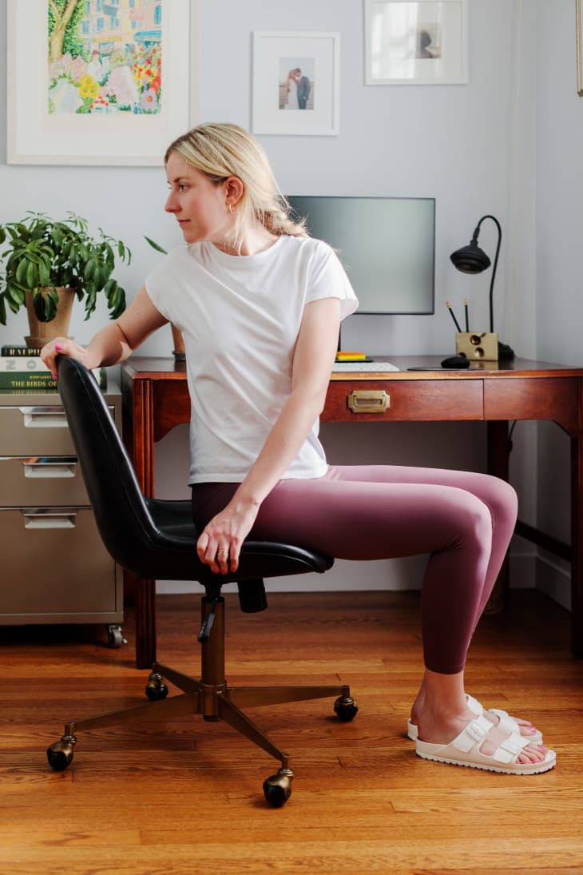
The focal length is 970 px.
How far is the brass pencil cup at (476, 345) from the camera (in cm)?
267.4
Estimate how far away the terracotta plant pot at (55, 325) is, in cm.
259.4
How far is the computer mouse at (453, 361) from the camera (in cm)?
240.4
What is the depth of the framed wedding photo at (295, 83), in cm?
288.3
